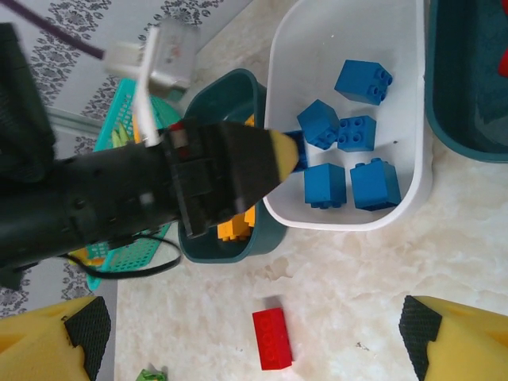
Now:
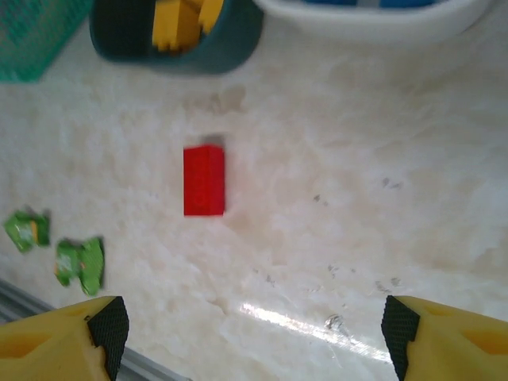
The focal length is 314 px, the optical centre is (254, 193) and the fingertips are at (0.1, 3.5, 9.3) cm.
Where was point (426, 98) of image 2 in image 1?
[416, 254]
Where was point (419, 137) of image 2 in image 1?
[421, 286]
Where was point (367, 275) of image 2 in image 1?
out of view
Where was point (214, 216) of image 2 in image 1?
[285, 367]
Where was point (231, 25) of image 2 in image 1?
[265, 220]
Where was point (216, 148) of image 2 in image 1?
[275, 309]
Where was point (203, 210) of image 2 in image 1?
[275, 364]
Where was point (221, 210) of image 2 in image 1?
[289, 362]
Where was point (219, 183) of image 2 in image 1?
[283, 338]
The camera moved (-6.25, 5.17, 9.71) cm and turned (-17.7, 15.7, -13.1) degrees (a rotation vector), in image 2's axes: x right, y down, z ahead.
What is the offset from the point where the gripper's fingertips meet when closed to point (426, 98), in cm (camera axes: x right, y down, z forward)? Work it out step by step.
Same point in image 1: (416, 254)
Lens distortion: small
With the camera's turn undone = (416, 254) rotated by (17.7, -15.7, 13.1) degrees = (311, 177)
Shift in x = 311 - 426 = -115 px
Pixels from centre = 311 - 254 = 57 px
Depth = (focal length * move right - pixels from centre * move ahead) / shift = (314 * (-6.25) - 57 * 9.71) / (-115) = (-1962.5 - 553.47) / (-115) = -2515.97 / (-115) = 21.9 cm
Right of the camera ≈ 12.2 cm
Down from the camera ≈ -6.8 cm
From the fingertips = (right, down, depth) - fingertips = (12.2, -6.8, 21.9) - (0.1, 3.5, 9.3) = (12.1, -10.3, 12.6) cm
Would the fingertips close on that exact spot? no
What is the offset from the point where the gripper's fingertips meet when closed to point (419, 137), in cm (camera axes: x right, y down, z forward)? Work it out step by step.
Same point in image 1: (421, 286)
Lens distortion: small
With the camera's turn undone = (421, 286) rotated by (17.7, -15.7, 13.1) degrees = (306, 204)
Shift in x = 306 - 419 = -113 px
Pixels from centre = 306 - 254 = 52 px
Depth = (focal length * move right - pixels from centre * move ahead) / shift = (314 * (-6.25) - 52 * 9.71) / (-113) = (-1962.5 - 504.92) / (-113) = -2467.42 / (-113) = 21.8 cm
Right of the camera ≈ 11.6 cm
Down from the camera ≈ -4.0 cm
From the fingertips = (right, down, depth) - fingertips = (11.6, -4.0, 21.8) - (0.1, 3.5, 9.3) = (11.5, -7.5, 12.5) cm
Would the fingertips close on that exact spot? no
